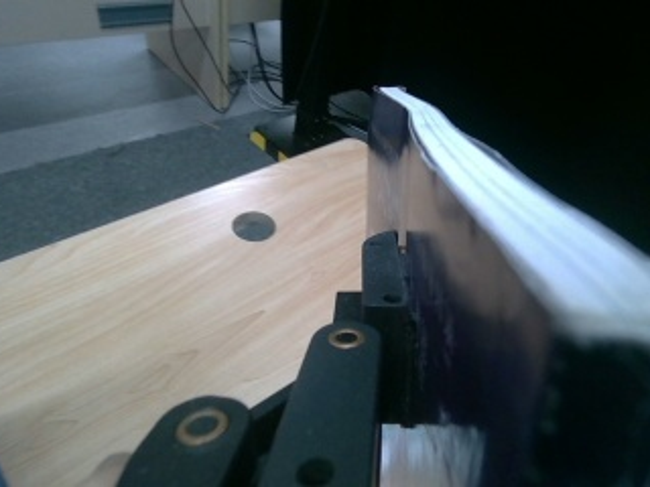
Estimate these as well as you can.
The distance separating the surface at x=411, y=92 and the table located at x=141, y=295 is roughly 134 centimeters.
The depth of the table located at x=141, y=295 is 44 centimeters.
The actual distance between the surface at x=171, y=317 and the surface at x=267, y=96 is close to 170 centimeters.
Between the surface at x=267, y=96 and the surface at x=171, y=317, the one closer to the camera is the surface at x=171, y=317.
Between the surface at x=411, y=92 and the surface at x=92, y=293, the lens is nearest to the surface at x=92, y=293.
